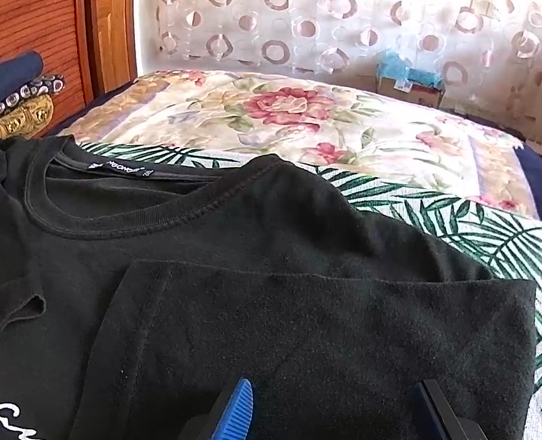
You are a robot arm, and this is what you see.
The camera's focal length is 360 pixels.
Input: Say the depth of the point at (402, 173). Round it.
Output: About 73cm
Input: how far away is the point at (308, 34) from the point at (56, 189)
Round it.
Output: About 180cm
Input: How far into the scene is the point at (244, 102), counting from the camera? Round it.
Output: About 105cm
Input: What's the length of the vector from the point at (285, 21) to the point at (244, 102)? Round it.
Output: About 94cm
